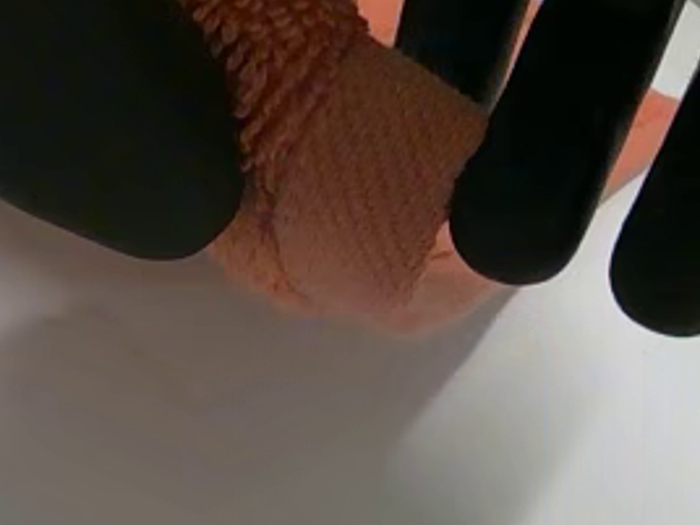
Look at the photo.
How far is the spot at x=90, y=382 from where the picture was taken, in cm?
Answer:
16.9
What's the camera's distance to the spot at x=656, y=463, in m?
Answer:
0.242
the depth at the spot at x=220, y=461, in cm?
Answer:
17.3
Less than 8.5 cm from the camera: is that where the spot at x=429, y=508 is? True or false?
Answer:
False
